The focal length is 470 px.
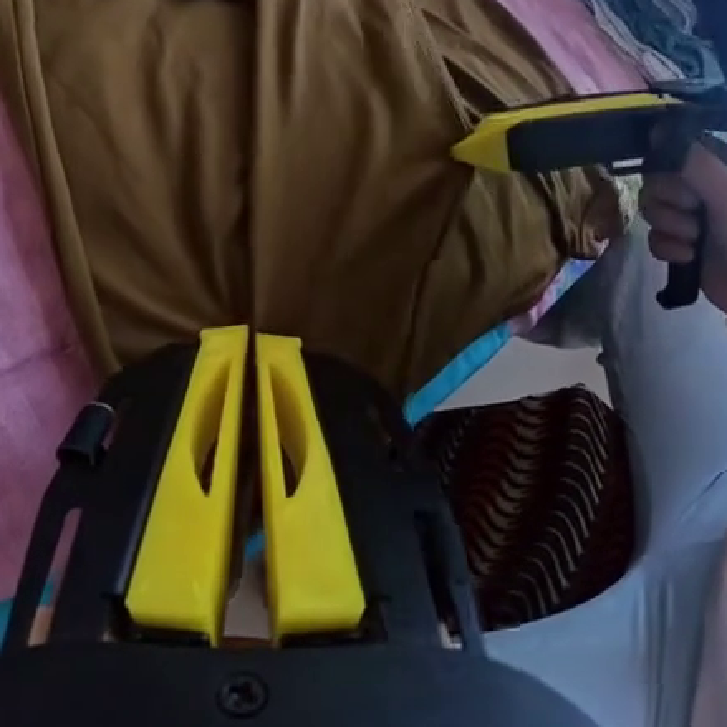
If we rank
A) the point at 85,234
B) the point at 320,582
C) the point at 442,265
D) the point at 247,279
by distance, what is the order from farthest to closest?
the point at 442,265
the point at 247,279
the point at 85,234
the point at 320,582

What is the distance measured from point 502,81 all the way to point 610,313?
31.0 centimetres

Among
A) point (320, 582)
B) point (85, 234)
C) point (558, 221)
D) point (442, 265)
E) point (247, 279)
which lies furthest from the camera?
point (558, 221)

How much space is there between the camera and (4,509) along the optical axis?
0.470ft

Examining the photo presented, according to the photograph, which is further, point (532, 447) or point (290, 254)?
point (532, 447)

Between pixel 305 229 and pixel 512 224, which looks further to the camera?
pixel 512 224

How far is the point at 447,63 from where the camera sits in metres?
0.32

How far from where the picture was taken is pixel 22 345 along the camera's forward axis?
148mm

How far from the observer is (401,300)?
26.7 centimetres

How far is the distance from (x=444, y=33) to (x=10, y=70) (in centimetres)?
33.4

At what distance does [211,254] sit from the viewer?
7.90 inches

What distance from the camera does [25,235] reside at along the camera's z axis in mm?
153

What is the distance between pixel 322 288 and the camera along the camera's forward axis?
0.769 ft

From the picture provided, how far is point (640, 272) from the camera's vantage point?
522mm

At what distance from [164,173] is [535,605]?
43.0cm

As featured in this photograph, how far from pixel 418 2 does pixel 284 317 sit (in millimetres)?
327

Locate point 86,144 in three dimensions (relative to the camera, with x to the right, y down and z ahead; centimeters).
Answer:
(-12.3, -10.0, 17.2)

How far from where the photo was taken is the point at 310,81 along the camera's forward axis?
9.67 inches

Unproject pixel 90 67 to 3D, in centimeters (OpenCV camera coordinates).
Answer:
(-13.1, -15.0, 17.6)

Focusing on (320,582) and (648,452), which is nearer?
(320,582)

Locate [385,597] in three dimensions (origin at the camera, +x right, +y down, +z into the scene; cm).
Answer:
(0.4, 3.5, 6.7)

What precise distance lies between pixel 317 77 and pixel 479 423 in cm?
41.3

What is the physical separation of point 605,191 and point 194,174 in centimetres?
42.8
